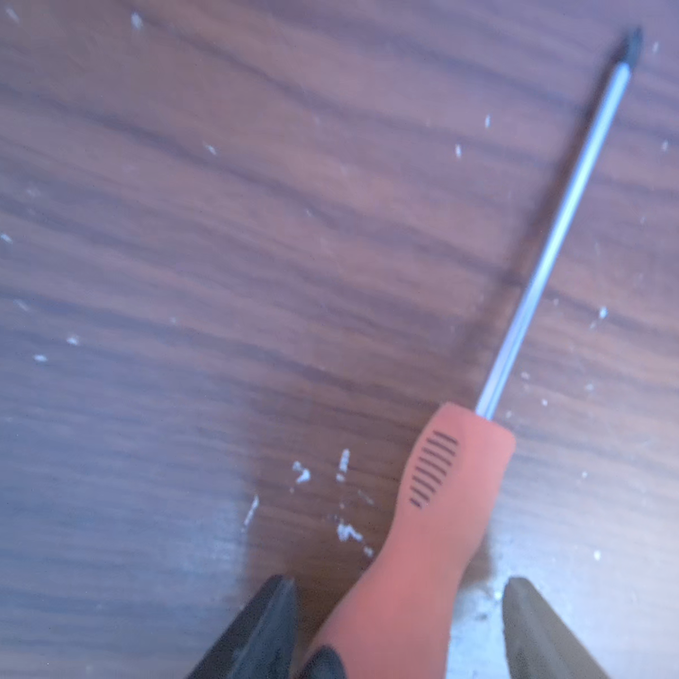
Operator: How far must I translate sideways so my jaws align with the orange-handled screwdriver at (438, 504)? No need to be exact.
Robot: 1 cm to the right.
